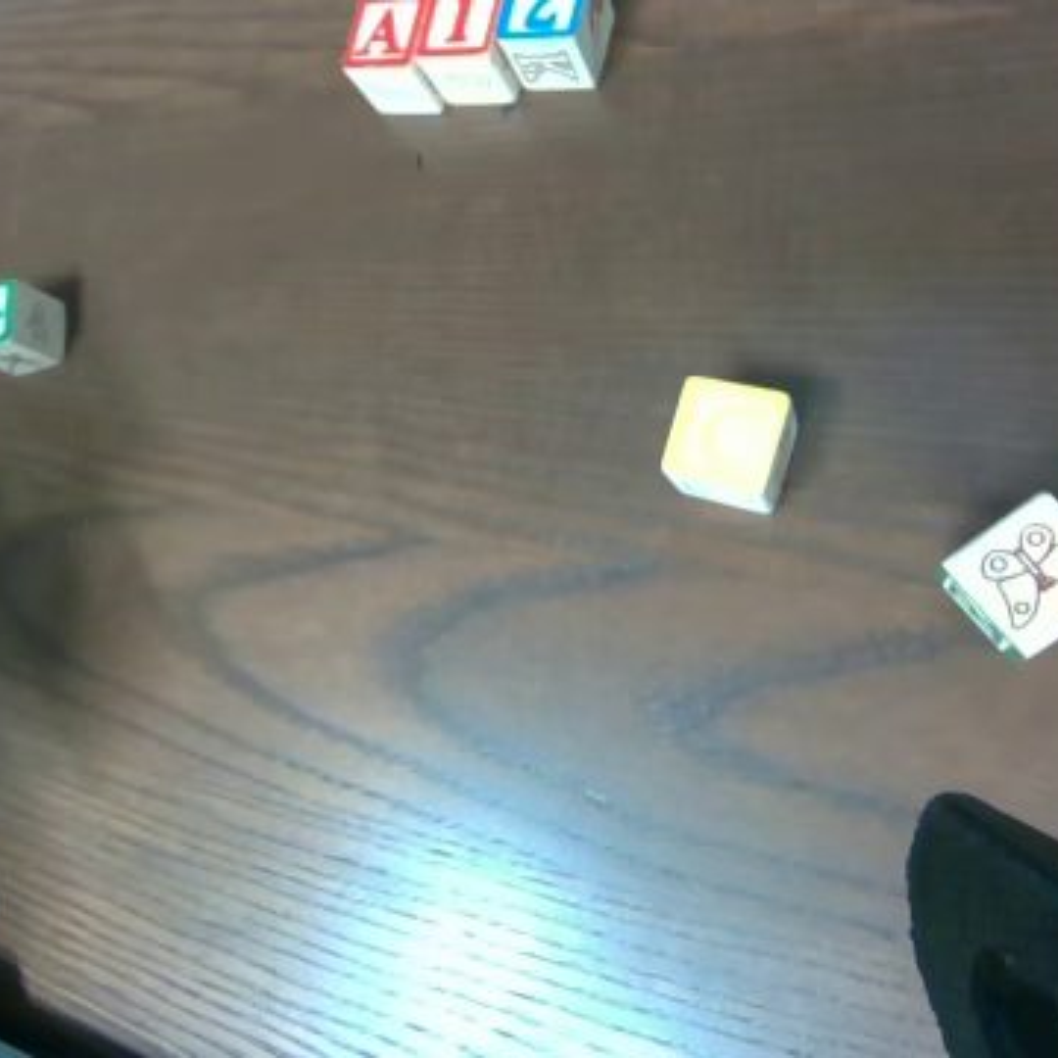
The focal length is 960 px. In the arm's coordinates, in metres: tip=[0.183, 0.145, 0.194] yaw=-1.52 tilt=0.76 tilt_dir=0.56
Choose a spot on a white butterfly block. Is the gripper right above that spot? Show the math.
White butterfly block: at (1033, 577)
Where the gripper would land: (733, 784)
Error right in the image ≈ 0.077 m
Error up in the image ≈ 0.051 m
Image right, in the arm's axes = (cos(yaw), sin(yaw)) = (cos(-1.52), sin(-1.52)) = (0.051, -0.999)
Image up, in the arm's axes = (-sin(yaw), cos(yaw)) = (0.999, 0.051)
Move = error right × image right + error up × image up = 0.077 × (0.051, -0.999) + 0.051 × (0.999, 0.051) = (0.055, -0.074) m
Goal = tip + move = (0.183, 0.145) + (0.055, -0.074) = (0.238, 0.071) m
Distance to move = √(0.055² + (-0.074)²) = 0.092 m
Lined up (within 0.02 m)? 0.092 ≥ 0.02, so no
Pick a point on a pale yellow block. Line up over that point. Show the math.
Pale yellow block: at (730, 430)
Where the gripper would land: (733, 784)
Error right in the image ≈ 0.010 m
Error up in the image ≈ 0.096 m
Image right, in the arm's axes = (cos(yaw), sin(yaw)) = (cos(-1.52), sin(-1.52)) = (0.051, -0.999)
Image up, in the arm's axes = (-sin(yaw), cos(yaw)) = (0.999, 0.051)
Move = error right × image right + error up × image up = 0.010 × (0.051, -0.999) + 0.096 × (0.999, 0.051) = (0.096, -0.005) m
Goal = tip + move = (0.183, 0.145) + (0.096, -0.005) = (0.279, 0.140) m
Distance to move = √(0.096² + (-0.005)²) = 0.096 m
Already lined up (within 0.02 m)? 0.096 ≥ 0.02, so no
